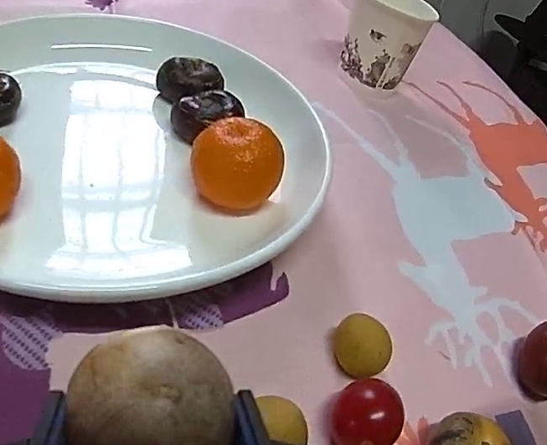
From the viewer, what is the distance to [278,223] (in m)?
0.252

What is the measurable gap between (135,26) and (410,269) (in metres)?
0.248

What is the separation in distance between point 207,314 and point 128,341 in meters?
0.115

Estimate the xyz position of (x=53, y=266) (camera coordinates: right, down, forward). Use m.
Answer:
(-0.095, 0.019, 0.208)

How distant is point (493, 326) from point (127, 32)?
306 mm

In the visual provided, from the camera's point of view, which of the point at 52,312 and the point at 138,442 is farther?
the point at 52,312

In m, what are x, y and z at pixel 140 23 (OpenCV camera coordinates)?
(-0.090, -0.146, 0.346)

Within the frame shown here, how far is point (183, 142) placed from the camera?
295 millimetres

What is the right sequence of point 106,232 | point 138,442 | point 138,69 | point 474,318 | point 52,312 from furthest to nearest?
point 138,69, point 474,318, point 106,232, point 52,312, point 138,442

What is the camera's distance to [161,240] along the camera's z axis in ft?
0.783

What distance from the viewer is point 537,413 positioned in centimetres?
23.9

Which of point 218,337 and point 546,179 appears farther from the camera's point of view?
point 546,179

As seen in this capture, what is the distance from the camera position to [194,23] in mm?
418

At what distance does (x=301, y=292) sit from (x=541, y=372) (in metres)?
0.135

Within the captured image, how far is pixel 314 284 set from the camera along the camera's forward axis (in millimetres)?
253

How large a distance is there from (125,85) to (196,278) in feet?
0.609

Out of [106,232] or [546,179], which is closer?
[106,232]

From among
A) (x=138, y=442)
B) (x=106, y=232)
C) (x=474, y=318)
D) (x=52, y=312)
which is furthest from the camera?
(x=474, y=318)

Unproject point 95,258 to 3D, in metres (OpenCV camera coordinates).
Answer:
(-0.079, 0.016, 0.219)

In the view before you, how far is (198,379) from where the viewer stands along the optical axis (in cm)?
10.4

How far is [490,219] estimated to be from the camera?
1.101 ft

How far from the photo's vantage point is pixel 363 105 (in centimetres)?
40.0

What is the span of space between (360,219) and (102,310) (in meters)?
0.160
